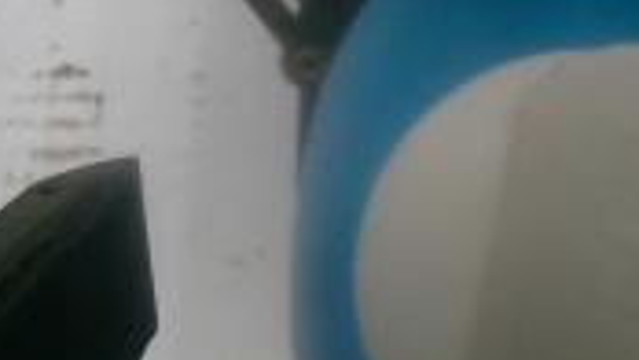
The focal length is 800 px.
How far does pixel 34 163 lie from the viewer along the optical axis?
1.125ft

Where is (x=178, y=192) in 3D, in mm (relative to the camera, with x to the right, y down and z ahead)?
(-57, 5, 334)

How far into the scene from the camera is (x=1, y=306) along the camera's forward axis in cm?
8.6

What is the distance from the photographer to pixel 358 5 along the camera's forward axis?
0.110m

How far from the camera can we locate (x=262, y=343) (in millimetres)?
330

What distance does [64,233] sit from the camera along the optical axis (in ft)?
0.328

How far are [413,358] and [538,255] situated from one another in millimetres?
11

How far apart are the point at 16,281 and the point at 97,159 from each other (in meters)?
0.256

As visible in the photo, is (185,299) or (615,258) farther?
(185,299)

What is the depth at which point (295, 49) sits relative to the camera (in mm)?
117

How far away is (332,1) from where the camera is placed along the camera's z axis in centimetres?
11.0

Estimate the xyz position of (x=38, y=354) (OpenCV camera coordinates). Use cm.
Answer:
(-3.1, 1.9, 9.2)

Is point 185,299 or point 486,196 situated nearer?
point 486,196

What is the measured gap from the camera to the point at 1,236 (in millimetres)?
99

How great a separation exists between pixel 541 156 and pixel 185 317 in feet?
1.008

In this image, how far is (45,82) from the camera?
13.43 inches

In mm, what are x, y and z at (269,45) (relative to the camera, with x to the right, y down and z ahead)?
(-19, -55, 327)

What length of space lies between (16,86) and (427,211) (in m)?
0.329
